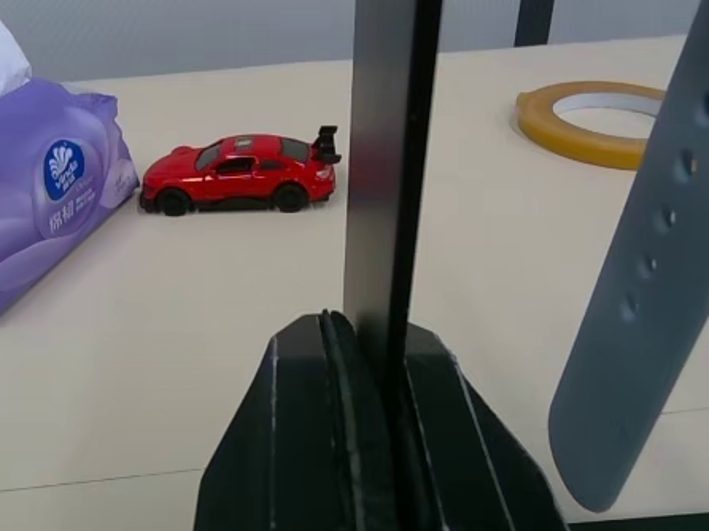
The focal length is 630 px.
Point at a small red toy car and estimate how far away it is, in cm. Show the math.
Location: (285, 172)
Opposite edges: (143, 187), (333, 166)
Span in the image = √((333 - 143)² + (187 - 166)²) = 191 px
Physical span ≈ 9.6 cm
Depth = focal length · physical span / span in the image = 630 · 9.6 / 191 = 31.7 cm
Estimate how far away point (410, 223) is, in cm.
6.3
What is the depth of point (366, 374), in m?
0.072
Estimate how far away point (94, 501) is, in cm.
17.8
